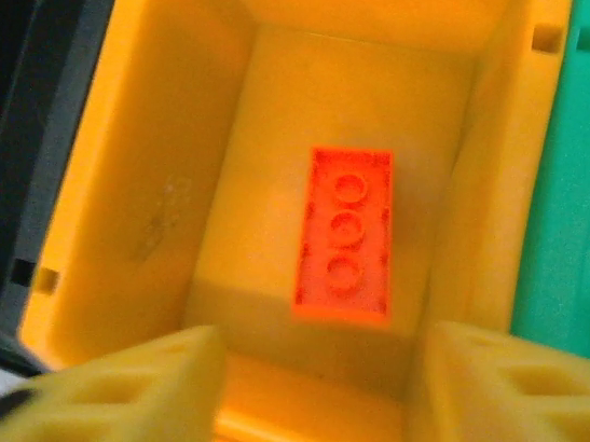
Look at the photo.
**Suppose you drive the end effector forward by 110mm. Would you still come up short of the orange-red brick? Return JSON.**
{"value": false}

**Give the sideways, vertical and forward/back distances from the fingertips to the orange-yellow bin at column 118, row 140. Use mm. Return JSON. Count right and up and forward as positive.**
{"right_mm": -59, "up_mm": 32, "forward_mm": 43}

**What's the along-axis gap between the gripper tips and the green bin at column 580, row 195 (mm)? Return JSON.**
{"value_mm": 14}

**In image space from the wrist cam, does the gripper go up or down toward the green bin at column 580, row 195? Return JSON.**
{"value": "up"}

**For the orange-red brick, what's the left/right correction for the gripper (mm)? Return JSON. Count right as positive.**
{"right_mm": 6}

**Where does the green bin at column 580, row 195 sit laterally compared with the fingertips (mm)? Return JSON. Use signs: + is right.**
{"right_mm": 57}

